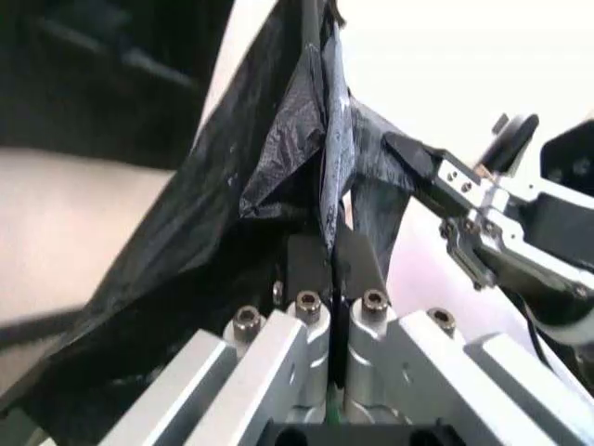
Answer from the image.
**Question:** whether the spot at (296, 261) is farther from the viewer than the spot at (53, 172)
Return a boolean.
**Answer:** false

**Question:** What's the z-distance of the spot at (34, 209) from the camera, in cm?
**Answer:** 42.4

**Question:** What's the range from the camera to the spot at (302, 107), in cm?
**Answer:** 13.2

**Question:** Tell me whether the spot at (357, 374) is closer to the camera than the spot at (62, 275). Return a boolean.
**Answer:** true

**Question:** If I'm looking through this camera, how far away is the spot at (19, 23), in cm?
**Answer:** 27.5

